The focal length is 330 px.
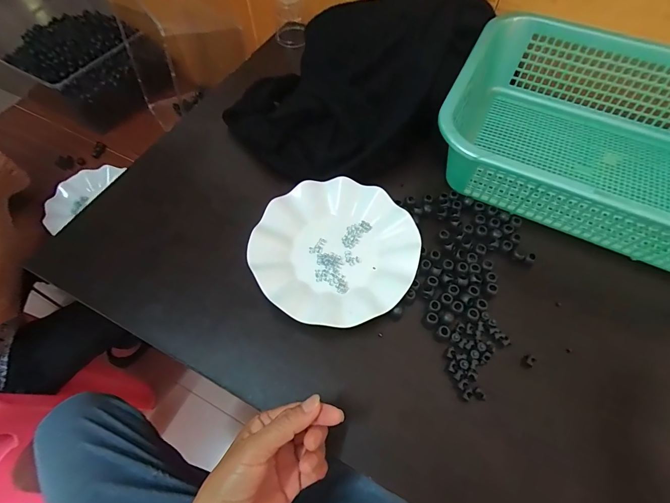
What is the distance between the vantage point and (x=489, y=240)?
396 mm

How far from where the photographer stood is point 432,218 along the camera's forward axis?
41.4cm

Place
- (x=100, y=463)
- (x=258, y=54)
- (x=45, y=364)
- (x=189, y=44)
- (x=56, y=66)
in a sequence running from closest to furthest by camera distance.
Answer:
(x=100, y=463) → (x=258, y=54) → (x=45, y=364) → (x=56, y=66) → (x=189, y=44)

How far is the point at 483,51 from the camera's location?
42.6 cm

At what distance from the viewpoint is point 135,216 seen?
48.3 centimetres

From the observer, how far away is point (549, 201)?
1.205 ft

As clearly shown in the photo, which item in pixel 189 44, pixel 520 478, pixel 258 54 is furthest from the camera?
pixel 189 44

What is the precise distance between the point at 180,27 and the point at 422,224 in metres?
0.809

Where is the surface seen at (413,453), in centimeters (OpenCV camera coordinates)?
(7.3, 18.7, 30.8)

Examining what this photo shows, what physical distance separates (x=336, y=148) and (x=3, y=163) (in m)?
0.633

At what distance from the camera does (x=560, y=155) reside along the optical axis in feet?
1.534

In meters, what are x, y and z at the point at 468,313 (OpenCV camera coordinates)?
(0.143, 0.066, 0.355)

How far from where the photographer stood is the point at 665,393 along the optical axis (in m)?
0.396

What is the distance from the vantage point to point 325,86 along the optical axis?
43.1cm

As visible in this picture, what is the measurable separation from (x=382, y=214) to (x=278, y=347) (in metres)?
0.196

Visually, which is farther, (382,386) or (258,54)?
(258,54)

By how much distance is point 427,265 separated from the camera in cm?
38.0

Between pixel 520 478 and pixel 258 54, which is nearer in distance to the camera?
pixel 520 478

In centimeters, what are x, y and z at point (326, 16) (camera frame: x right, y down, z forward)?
(-1.2, -33.1, 47.0)

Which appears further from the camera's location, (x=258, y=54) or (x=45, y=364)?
(x=45, y=364)

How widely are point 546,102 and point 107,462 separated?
806 millimetres

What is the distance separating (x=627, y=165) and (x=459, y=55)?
0.275m

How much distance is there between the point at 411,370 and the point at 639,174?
1.351 ft
